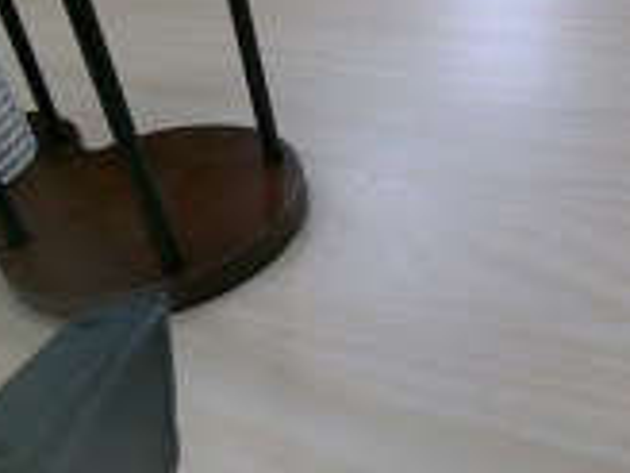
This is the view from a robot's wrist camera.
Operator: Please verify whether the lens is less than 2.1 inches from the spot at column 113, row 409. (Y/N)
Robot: N
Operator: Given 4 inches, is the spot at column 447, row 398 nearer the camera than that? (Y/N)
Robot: N
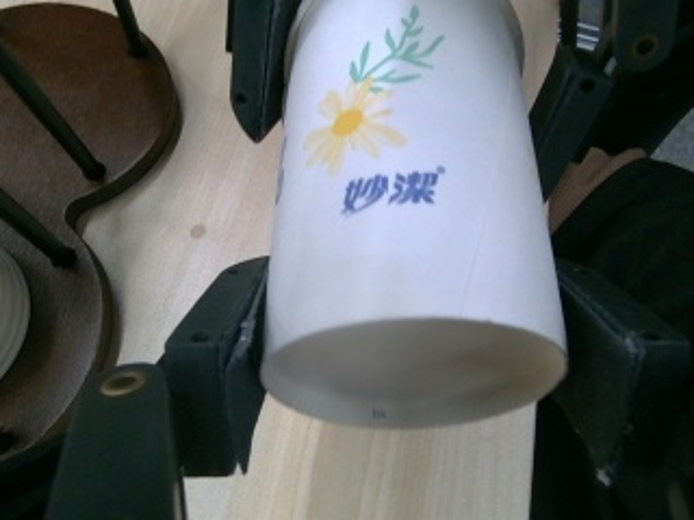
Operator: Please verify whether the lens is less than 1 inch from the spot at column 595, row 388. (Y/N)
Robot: N
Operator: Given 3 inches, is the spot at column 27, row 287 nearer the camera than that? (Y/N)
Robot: N
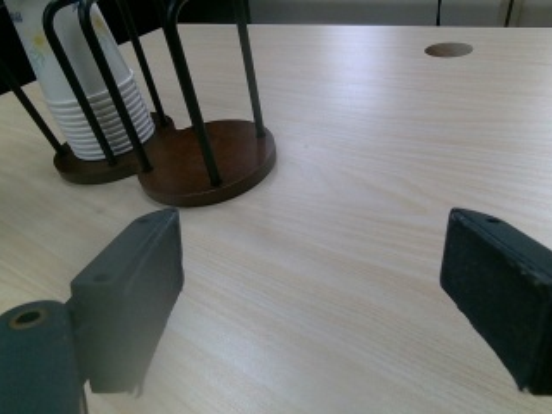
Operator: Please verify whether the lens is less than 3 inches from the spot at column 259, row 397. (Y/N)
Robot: N
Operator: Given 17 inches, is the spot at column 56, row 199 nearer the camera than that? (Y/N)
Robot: Y
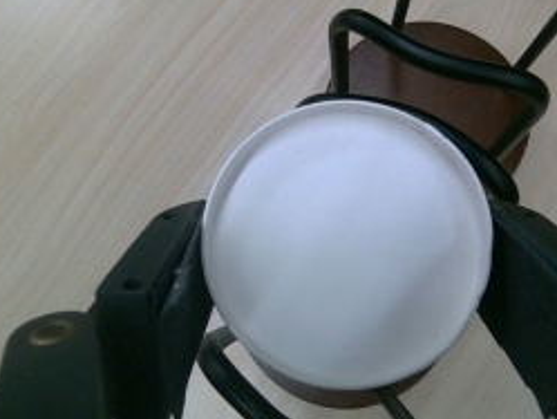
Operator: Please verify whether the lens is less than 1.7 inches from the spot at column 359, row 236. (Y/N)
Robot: N
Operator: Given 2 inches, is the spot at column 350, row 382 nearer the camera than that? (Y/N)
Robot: N
